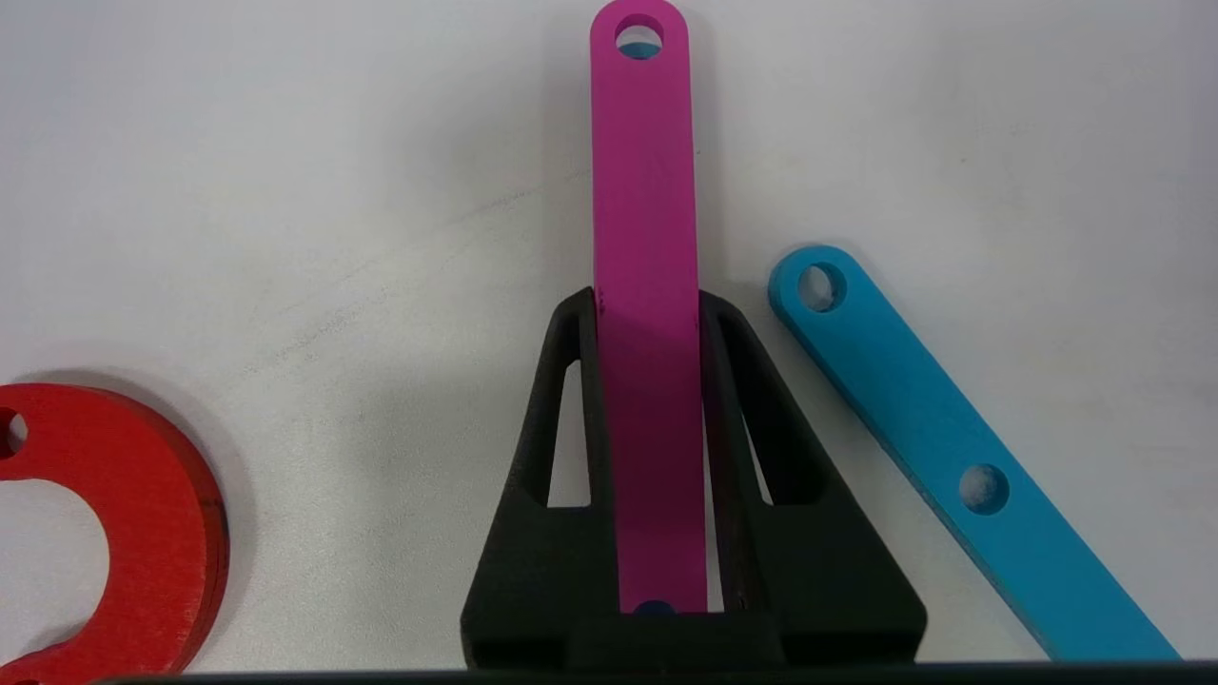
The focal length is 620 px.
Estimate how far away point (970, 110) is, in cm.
11.8
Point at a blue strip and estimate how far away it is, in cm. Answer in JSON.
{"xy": [1054, 583], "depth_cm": 10.7}
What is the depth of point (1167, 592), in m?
0.11
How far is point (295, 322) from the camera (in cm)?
11.4
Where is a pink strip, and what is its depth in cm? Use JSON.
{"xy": [644, 217], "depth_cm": 10.6}
